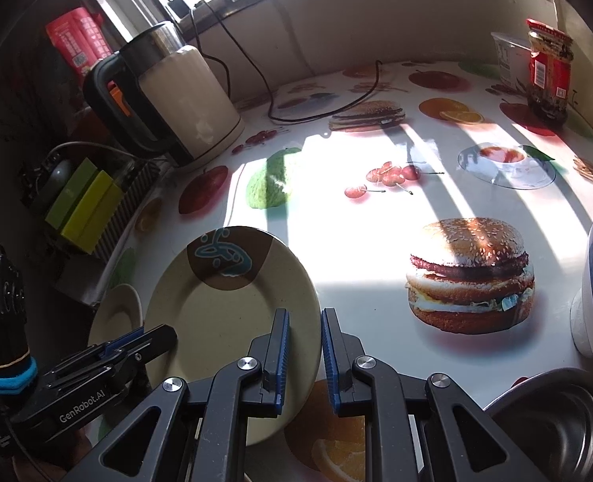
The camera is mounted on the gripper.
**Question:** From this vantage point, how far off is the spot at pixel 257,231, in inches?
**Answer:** Around 6.1 inches.

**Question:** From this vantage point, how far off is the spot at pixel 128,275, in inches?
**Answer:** Around 10.8 inches.

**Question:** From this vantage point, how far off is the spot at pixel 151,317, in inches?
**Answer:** Around 6.5 inches.

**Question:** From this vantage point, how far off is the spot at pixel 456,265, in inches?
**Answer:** Around 5.2 inches.

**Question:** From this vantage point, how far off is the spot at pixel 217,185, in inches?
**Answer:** Around 11.4 inches.

